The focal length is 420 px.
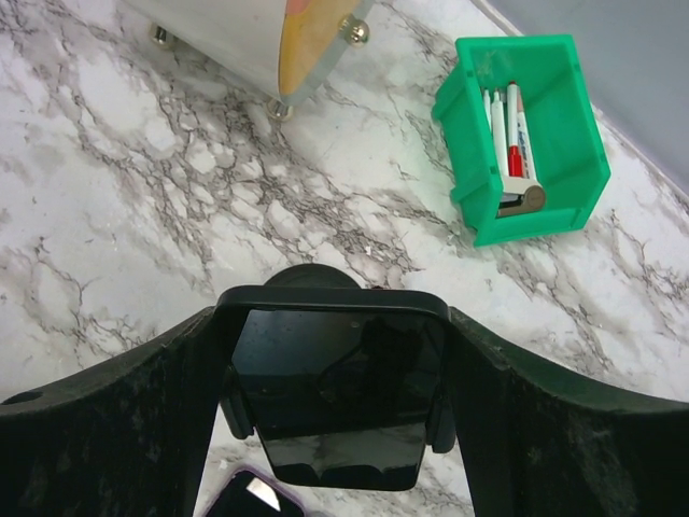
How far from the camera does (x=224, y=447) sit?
34.7 cm

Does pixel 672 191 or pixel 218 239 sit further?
pixel 672 191

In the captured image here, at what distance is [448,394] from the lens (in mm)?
132

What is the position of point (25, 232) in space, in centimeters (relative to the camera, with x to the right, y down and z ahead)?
(-26.4, -2.4, 34.1)

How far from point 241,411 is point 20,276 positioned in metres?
0.292

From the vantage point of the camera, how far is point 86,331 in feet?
1.113

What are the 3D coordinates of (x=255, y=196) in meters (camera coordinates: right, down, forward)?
(-0.084, -0.059, 0.386)

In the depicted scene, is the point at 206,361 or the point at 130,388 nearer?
the point at 130,388

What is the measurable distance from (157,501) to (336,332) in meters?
0.059

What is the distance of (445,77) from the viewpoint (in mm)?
449

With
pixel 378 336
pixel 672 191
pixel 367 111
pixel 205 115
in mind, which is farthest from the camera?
pixel 672 191

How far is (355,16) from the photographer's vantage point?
35.4 centimetres

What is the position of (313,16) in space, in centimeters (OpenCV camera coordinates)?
(-2.0, -14.7, 25.1)

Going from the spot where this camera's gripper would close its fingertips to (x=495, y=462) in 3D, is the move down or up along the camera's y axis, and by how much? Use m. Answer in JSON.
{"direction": "down", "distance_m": 0.024}

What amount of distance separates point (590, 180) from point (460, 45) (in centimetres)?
17.2

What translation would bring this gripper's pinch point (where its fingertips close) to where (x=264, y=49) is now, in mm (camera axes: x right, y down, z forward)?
(-45, -150, 108)

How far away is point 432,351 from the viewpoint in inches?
4.93

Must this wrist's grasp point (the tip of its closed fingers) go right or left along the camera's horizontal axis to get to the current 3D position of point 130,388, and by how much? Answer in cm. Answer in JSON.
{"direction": "left", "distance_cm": 3.7}

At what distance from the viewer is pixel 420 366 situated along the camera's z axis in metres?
0.130

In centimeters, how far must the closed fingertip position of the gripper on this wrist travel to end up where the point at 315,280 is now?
21.9

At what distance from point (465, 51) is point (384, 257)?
0.196 metres

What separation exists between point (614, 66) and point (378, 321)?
1.590 ft

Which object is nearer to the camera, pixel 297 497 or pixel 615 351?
pixel 297 497

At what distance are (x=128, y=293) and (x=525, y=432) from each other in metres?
0.349

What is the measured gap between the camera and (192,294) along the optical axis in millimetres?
361

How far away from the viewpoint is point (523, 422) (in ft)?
0.247

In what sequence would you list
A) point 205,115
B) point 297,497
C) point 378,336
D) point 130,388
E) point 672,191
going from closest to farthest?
point 130,388, point 378,336, point 297,497, point 205,115, point 672,191
